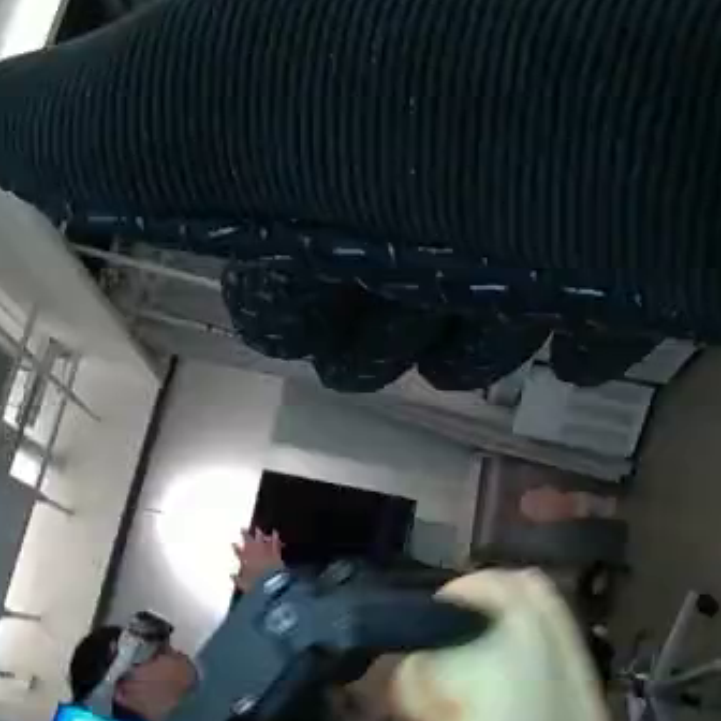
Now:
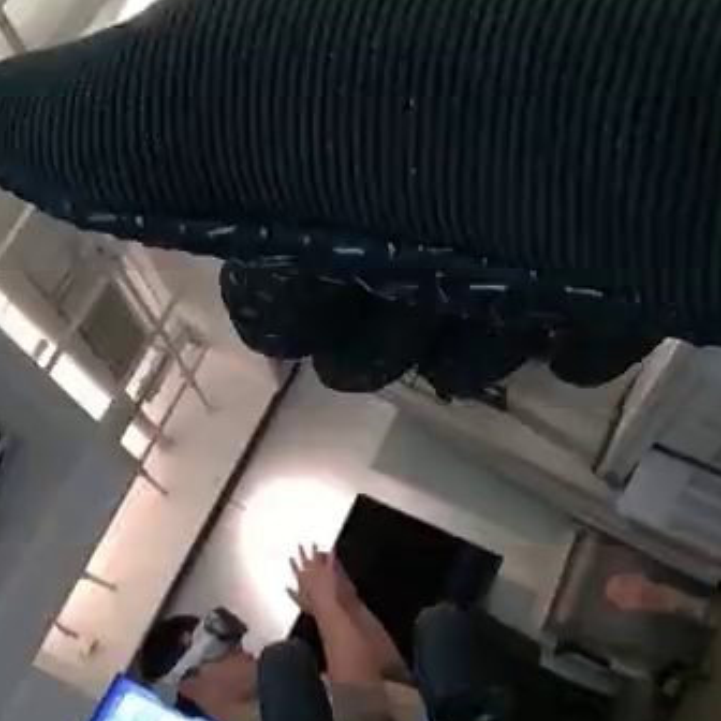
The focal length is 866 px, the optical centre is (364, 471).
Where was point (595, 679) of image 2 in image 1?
hidden
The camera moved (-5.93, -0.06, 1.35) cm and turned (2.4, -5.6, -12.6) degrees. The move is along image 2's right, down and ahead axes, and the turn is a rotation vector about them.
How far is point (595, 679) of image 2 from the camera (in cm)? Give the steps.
In image 1: hidden, so can't triangulate
Estimated depth ≈ 272.4 cm
